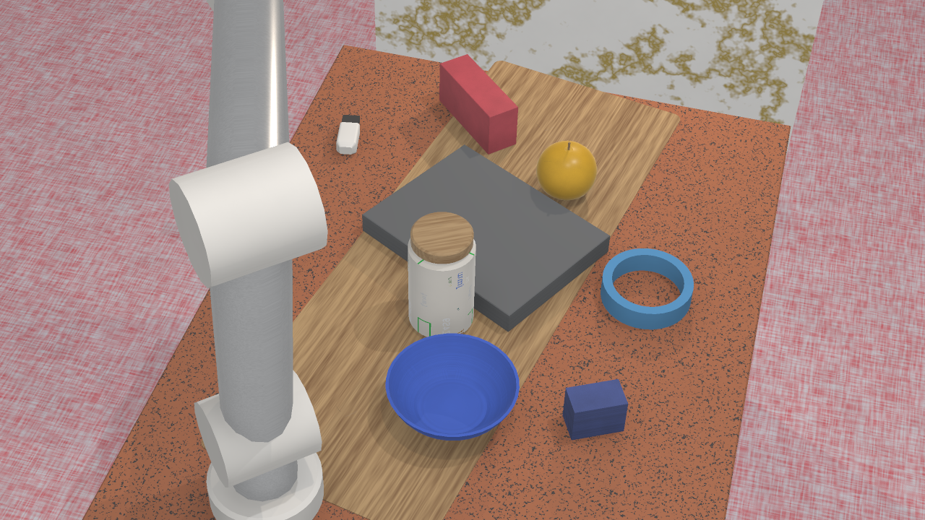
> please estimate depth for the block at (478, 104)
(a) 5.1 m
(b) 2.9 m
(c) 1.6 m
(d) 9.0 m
(c) 1.6 m
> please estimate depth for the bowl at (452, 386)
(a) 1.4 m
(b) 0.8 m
(a) 1.4 m
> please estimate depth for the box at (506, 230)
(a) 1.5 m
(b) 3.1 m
(a) 1.5 m
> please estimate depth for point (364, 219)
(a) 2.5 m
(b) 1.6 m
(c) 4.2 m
(b) 1.6 m
